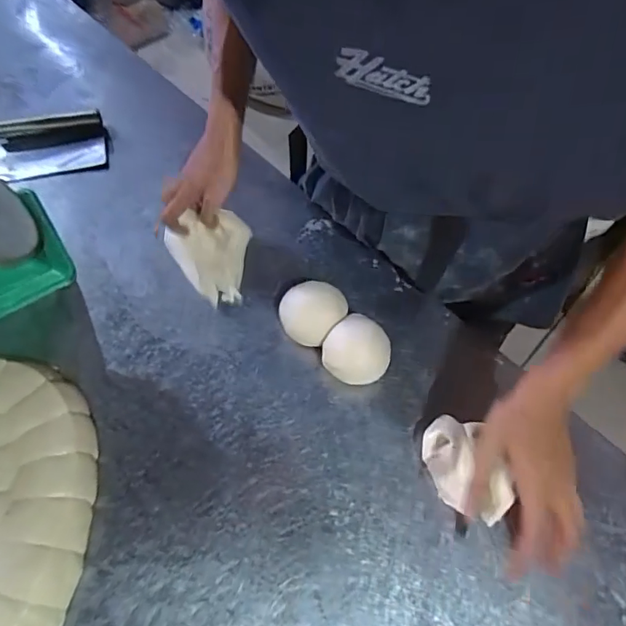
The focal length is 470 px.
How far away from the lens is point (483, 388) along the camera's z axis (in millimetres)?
729

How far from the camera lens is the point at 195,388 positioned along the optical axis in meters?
0.550

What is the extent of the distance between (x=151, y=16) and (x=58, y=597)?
2.091m

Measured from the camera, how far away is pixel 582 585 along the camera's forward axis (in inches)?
18.91

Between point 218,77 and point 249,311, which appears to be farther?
point 249,311

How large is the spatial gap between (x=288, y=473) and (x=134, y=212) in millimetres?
406

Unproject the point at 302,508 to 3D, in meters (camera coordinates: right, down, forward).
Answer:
(-0.011, 0.205, 0.495)

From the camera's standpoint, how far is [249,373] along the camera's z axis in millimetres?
565

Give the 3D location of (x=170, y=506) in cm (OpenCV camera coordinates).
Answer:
(-14.7, 19.9, 48.6)

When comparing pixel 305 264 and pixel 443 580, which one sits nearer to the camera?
pixel 443 580

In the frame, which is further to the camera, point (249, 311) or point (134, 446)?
point (249, 311)

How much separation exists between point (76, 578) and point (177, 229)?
39.3 centimetres

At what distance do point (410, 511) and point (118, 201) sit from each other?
21.41 inches

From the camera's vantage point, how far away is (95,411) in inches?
21.00

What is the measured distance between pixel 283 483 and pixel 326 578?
0.100 m

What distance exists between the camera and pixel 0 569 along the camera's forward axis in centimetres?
42.1

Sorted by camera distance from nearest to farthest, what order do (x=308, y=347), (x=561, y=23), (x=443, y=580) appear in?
(x=561, y=23)
(x=443, y=580)
(x=308, y=347)

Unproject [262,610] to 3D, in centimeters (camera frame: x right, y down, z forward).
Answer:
(-4.9, 28.5, 45.3)

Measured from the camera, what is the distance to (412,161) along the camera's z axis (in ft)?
1.124

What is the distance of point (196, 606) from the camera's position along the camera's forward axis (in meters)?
0.451

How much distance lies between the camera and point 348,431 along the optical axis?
0.537 metres

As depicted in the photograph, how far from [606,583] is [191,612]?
417 mm

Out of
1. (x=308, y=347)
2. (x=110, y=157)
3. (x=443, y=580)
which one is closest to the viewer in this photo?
(x=443, y=580)
